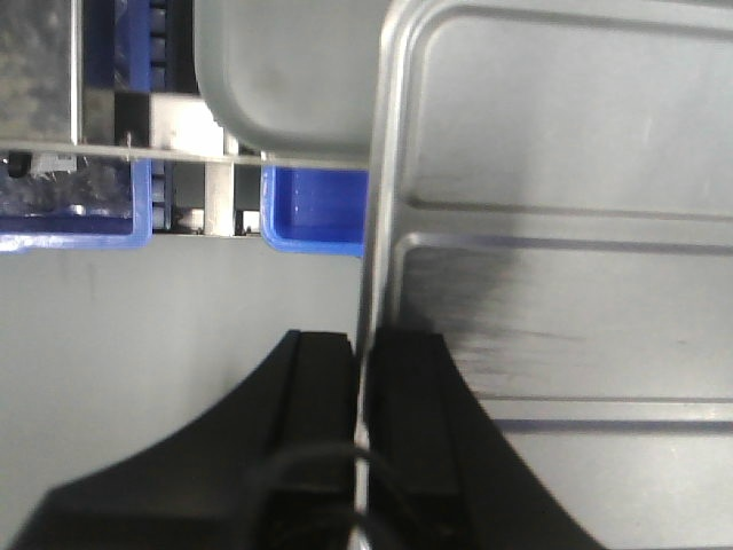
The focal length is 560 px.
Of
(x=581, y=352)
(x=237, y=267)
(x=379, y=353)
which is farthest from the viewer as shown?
(x=237, y=267)

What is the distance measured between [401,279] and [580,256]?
0.042 metres

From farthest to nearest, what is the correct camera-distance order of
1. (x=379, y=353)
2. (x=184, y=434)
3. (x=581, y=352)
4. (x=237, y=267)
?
(x=237, y=267)
(x=581, y=352)
(x=379, y=353)
(x=184, y=434)

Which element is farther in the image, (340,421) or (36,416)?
(36,416)

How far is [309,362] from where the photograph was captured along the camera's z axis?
10.1 cm

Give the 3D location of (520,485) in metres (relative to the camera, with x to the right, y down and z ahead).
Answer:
(0.021, 0.029, 0.071)

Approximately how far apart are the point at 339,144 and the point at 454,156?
4.98 inches

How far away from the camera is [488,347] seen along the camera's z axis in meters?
0.131

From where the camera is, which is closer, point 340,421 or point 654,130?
point 340,421

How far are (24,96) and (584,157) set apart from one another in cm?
20.7

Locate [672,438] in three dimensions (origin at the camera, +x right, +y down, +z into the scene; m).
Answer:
(0.080, 0.047, 0.145)

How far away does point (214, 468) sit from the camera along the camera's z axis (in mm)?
68

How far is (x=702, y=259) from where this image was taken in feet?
0.451

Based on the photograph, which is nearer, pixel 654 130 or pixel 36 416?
pixel 654 130

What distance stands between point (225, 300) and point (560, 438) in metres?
0.868

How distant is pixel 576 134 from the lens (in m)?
0.123

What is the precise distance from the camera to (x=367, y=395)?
11.1cm

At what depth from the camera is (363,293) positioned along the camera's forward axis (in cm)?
12.6

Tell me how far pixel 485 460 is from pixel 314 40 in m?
0.200

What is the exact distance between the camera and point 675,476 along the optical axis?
0.147m

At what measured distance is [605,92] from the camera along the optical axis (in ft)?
0.401

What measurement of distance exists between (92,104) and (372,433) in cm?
20.5

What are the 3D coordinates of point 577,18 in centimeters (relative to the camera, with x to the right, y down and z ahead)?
(4.8, -5.0, 12.2)
